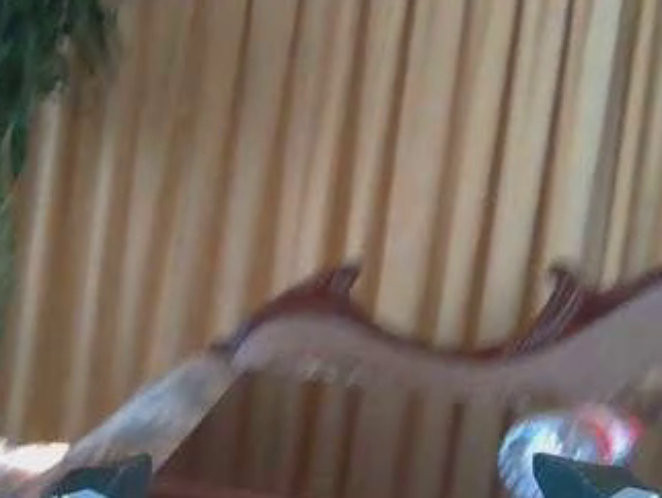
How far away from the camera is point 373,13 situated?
2.662 meters

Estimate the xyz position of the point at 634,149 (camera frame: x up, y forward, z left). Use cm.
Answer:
(32.0, 266.0, -97.7)

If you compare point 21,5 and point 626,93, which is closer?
point 21,5

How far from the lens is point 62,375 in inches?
107.48

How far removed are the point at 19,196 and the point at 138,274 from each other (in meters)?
0.460

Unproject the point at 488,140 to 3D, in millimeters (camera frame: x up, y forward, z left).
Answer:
(347, 2656, -506)

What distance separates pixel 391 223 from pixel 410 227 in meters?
0.062

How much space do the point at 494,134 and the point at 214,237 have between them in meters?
0.976

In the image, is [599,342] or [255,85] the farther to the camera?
[255,85]

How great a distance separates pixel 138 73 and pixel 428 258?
1.140 metres

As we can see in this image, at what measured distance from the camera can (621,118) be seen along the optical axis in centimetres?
264.6

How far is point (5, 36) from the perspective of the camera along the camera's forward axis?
1.956 meters

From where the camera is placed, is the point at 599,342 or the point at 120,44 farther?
the point at 120,44

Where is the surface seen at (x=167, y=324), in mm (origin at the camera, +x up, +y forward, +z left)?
(-256, 2728, 556)

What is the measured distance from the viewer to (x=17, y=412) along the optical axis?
8.999ft

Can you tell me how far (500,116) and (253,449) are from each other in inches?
84.94

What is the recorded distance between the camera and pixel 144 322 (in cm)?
272.5

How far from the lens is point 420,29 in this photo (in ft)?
8.717

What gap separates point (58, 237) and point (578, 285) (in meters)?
1.676

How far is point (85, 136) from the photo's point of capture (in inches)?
106.64

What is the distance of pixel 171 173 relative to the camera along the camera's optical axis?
2706 millimetres
